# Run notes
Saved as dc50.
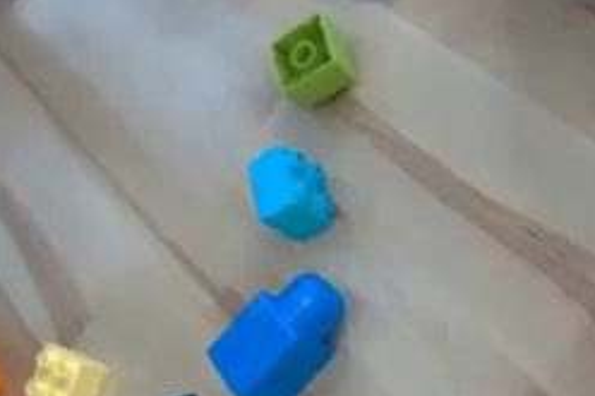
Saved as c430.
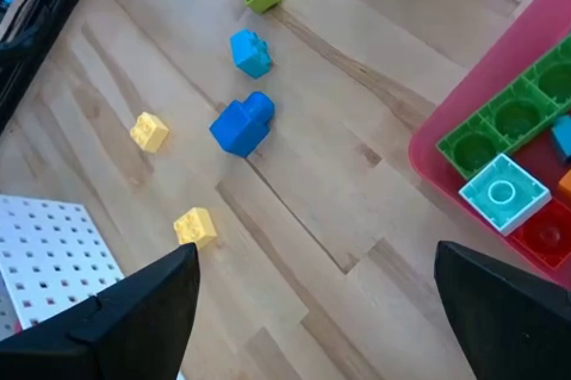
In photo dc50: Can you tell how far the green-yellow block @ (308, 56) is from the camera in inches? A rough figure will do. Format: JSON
{"estimate_in": 15}
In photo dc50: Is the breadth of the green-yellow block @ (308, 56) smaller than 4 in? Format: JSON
{"estimate": true}
